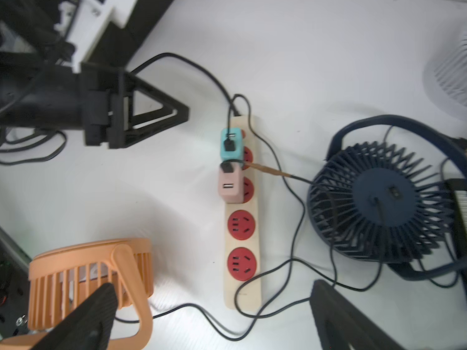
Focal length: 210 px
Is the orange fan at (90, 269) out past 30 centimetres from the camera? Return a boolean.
false

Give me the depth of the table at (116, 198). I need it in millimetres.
340 millimetres

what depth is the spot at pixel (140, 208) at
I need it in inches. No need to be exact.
13 inches

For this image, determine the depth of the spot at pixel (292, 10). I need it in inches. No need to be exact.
17 inches

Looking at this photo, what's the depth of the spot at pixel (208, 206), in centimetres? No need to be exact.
32 centimetres

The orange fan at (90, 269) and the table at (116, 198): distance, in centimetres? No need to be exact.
16 centimetres

